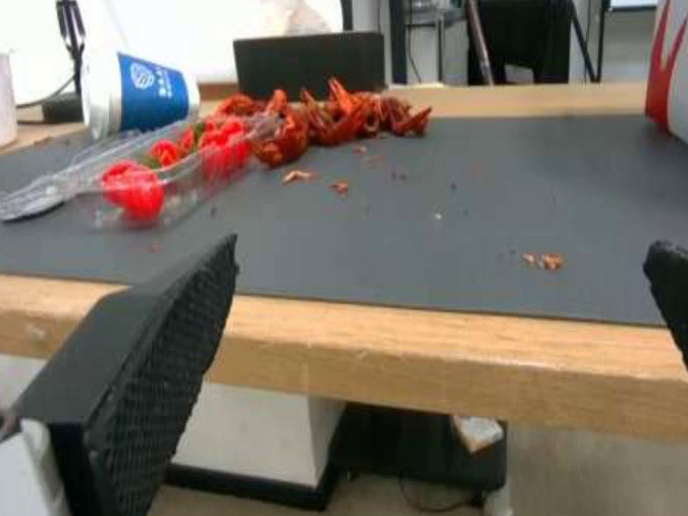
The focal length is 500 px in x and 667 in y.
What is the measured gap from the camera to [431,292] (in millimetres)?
247

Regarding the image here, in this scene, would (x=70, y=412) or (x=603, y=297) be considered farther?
(x=603, y=297)

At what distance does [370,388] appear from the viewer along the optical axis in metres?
0.221

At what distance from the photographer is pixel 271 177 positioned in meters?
0.442

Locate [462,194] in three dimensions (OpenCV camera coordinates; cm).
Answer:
(8.8, -3.5, 35.9)

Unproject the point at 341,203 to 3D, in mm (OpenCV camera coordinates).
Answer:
(-1, -30, 369)

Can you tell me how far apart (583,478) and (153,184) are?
1.156 m

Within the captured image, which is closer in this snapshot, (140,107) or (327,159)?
(327,159)

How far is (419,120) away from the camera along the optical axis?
1.693 feet

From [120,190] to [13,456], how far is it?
0.313m

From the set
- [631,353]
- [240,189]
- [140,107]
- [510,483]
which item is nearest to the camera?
[631,353]

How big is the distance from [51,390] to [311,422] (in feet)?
3.651

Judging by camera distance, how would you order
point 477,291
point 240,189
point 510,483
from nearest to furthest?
point 477,291, point 240,189, point 510,483

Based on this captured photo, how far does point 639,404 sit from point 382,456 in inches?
42.53

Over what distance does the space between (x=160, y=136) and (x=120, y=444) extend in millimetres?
472

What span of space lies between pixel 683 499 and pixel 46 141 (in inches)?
52.58

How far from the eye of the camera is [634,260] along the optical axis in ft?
0.803

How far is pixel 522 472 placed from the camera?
3.917 feet

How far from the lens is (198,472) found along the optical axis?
1.290m

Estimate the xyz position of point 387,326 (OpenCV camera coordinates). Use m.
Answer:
(0.021, 0.024, 0.227)

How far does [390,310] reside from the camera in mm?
239

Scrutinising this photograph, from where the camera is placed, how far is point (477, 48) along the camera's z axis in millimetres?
2477

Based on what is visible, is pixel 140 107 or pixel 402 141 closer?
pixel 402 141
